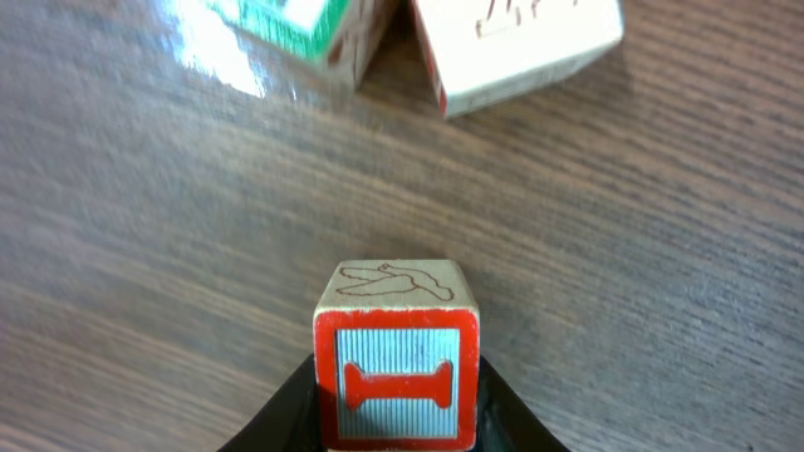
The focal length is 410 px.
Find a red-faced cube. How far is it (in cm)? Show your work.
Pixel: (397, 319)
Opposite edges: (315, 355), (479, 355)
Apparent size = 479 − 315 = 164 px
Real size ≈ 2.9 cm
Depth = focal length × real size / apparent size = 410 × 2.9 / 164 = 7.2 cm
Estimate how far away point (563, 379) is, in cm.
10.6
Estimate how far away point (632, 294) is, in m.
0.101
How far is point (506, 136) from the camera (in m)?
0.098
